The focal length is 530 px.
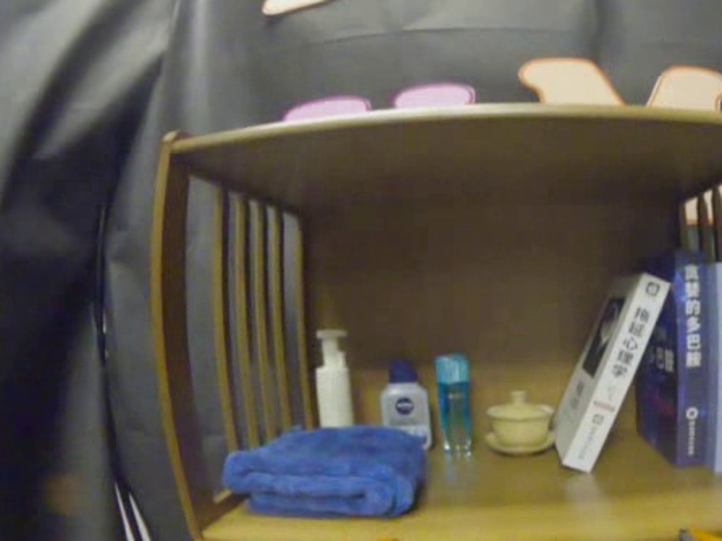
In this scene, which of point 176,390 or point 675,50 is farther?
point 675,50

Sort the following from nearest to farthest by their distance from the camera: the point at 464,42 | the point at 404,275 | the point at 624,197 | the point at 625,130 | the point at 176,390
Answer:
the point at 625,130 < the point at 176,390 < the point at 624,197 < the point at 404,275 < the point at 464,42

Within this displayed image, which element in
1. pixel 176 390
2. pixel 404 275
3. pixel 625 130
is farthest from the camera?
pixel 404 275

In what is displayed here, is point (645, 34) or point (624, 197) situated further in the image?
point (645, 34)

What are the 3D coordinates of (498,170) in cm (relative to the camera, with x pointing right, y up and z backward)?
(13.8, 12.3, -53.9)

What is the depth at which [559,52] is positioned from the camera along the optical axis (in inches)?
30.78

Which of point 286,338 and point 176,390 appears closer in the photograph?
point 176,390

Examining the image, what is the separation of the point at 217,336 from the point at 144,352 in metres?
0.364

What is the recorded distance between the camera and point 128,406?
2.636 feet

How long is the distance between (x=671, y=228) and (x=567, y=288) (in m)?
0.185

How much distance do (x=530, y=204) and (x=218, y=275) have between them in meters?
0.430

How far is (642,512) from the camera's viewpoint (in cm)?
36.4

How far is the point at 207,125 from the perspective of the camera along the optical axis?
0.883 m

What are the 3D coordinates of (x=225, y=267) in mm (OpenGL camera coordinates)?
(-142, 7, -539)

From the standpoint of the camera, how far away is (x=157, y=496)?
784mm

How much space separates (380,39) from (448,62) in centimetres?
13.6

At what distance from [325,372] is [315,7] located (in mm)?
756

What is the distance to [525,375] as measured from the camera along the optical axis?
0.680 m

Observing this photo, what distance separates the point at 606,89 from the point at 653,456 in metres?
0.651

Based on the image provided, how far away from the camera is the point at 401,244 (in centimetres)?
74.4

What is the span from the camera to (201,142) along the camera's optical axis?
44.6cm

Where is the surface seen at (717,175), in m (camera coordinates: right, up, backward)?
(0.384, 0.139, -0.489)

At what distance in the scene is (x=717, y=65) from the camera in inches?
28.56
